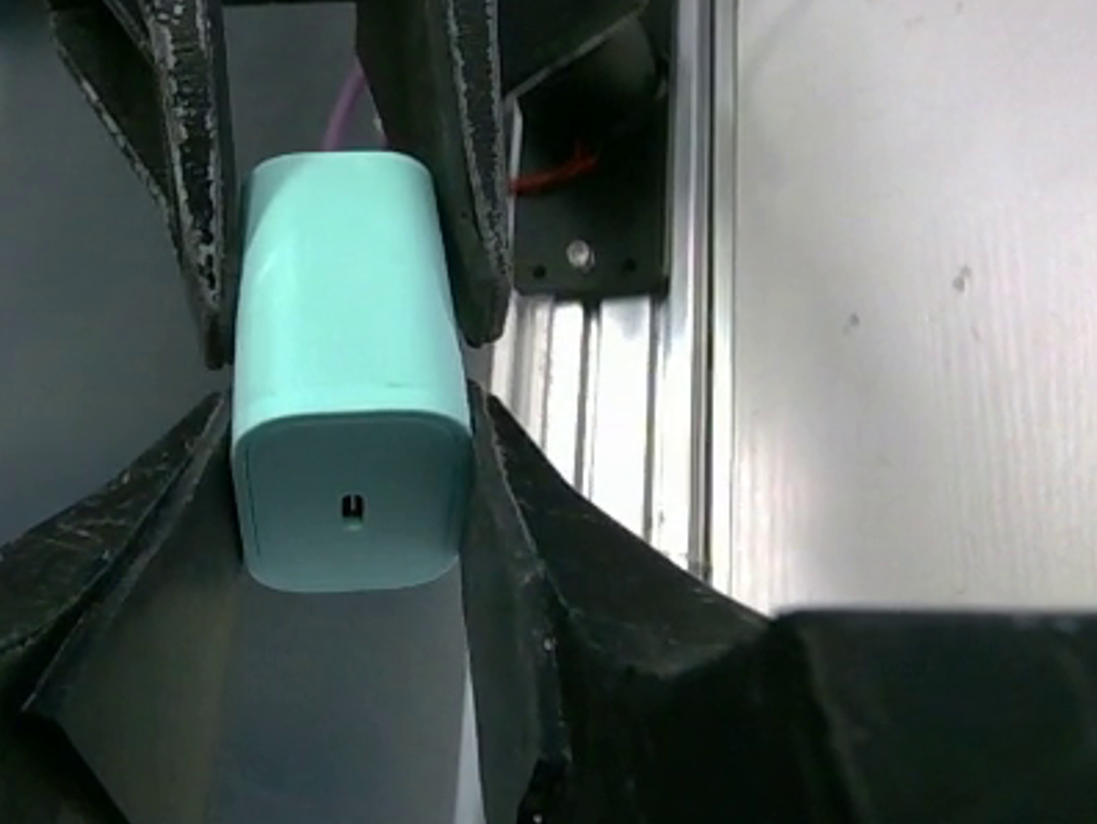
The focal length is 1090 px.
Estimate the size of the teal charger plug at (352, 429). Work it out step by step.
True size: about 5.6 cm
Opposite edges: (352, 153), (352, 590)
Apparent size = 590 - 153 = 437 px
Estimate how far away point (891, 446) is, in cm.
39.3
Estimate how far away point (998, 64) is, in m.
0.425
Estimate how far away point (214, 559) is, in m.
0.119
